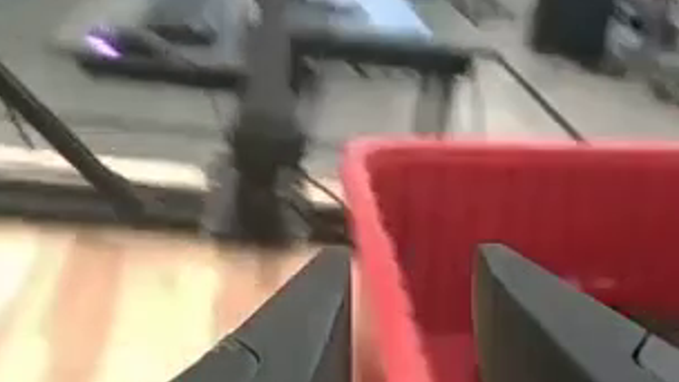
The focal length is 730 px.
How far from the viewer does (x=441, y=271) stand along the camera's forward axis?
0.701 m

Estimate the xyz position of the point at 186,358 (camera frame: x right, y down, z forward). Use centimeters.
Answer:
(-13.8, 15.0, 66.5)

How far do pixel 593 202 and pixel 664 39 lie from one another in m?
5.098

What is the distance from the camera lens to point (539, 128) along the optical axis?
3.940m

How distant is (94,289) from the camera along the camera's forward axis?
2.413 feet

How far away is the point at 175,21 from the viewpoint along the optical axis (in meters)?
1.302

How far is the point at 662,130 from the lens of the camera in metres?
4.163

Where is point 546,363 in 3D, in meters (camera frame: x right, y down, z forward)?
(0.022, 0.018, 0.078)

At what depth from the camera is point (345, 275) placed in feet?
0.309

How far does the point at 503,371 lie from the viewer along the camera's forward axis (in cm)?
9.2

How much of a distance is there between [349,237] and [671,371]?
31.61 inches

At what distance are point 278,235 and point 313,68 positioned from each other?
496mm

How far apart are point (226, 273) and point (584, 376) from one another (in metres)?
0.741

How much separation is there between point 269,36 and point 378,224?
40.2 centimetres

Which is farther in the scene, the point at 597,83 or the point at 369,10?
the point at 597,83

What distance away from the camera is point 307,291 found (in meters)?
0.088

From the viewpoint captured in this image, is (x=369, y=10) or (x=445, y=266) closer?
(x=445, y=266)

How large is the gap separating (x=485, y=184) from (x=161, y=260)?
36.3 centimetres

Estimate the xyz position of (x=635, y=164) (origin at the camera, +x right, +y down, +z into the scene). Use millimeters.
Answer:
(275, -25, 668)

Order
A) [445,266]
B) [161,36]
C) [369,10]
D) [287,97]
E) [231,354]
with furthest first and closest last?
[369,10]
[161,36]
[287,97]
[445,266]
[231,354]

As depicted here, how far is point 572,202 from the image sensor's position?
0.681 m

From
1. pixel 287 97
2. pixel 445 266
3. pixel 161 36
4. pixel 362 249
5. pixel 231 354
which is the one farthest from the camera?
pixel 161 36

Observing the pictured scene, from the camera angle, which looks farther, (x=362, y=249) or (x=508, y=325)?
(x=362, y=249)
